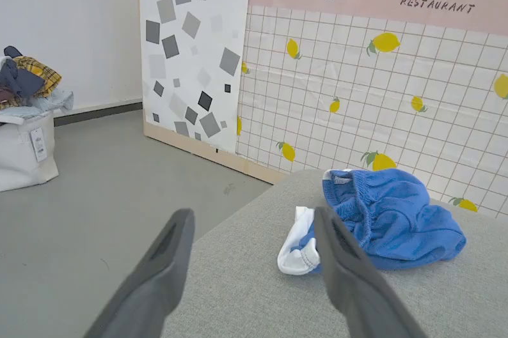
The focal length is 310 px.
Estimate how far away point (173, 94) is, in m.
1.377
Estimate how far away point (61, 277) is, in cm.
78.8
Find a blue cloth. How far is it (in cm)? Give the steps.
Pixel: (405, 230)
Opposite edges: (360, 170), (430, 262)
Apparent span = sqrt((430 - 360)^2 + (262 - 170)^2) = 116 px
Actual span ≈ 12.0 cm
Depth = focal length * actual span / apparent span = 310 * 12.0 / 116 = 32.1 cm
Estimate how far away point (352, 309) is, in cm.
8.5
